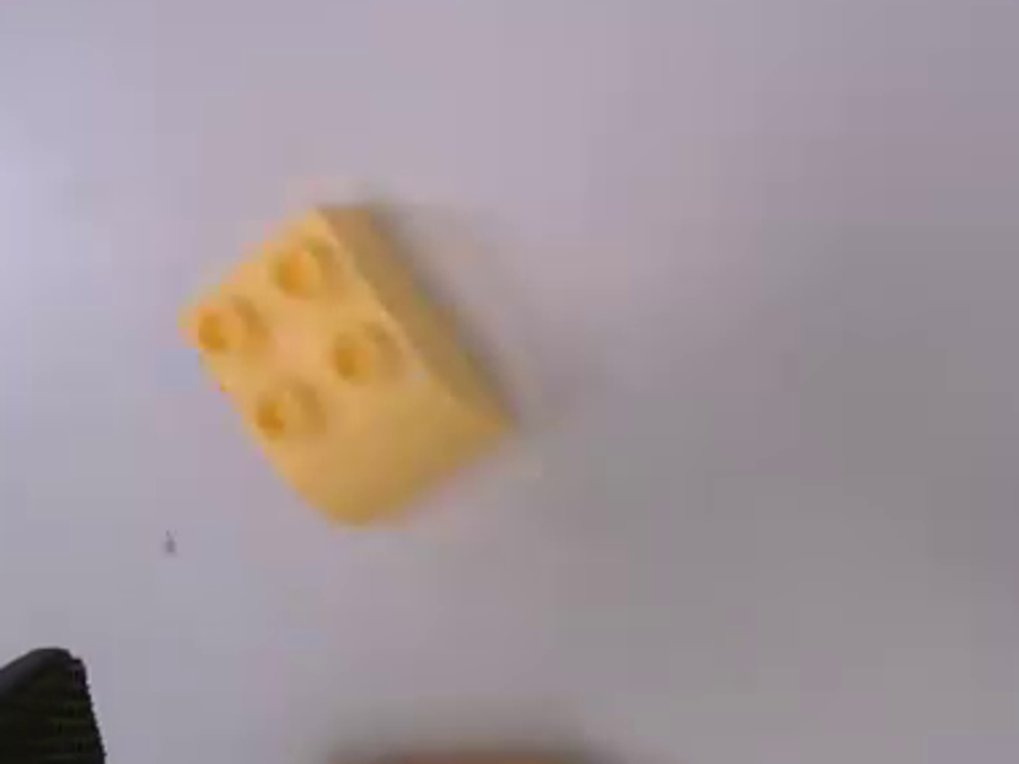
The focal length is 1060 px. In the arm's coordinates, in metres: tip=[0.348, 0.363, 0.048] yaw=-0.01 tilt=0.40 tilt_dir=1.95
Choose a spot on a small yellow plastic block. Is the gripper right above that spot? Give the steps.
Small yellow plastic block: at (344, 365)
Going straight down, the gripper lands at: (674, 490)
Gap right in the picture ≈ -0.047 m
Gap up in the picture ≈ 0.024 m
Picture right, in the arm's axes = (cos(yaw), sin(yaw)) = (cos(-0.01), sin(-0.01)) = (1.000, -0.010)
Picture up, in the arm's axes = (-sin(yaw), cos(yaw)) = (0.010, 1.000)
Move = gap right · picture right + gap up · picture up = -0.047 · (1.000, -0.010) + 0.024 · (0.010, 1.000) = (-0.047, 0.024) m
Goal = tip + move = (0.348, 0.363) + (-0.047, 0.024) = (0.301, 0.387) m
Length of the move = √((-0.047)² + 0.024²) = 0.053 m
Lined up (within 0.02 m)? 0.053 ≥ 0.02, so no
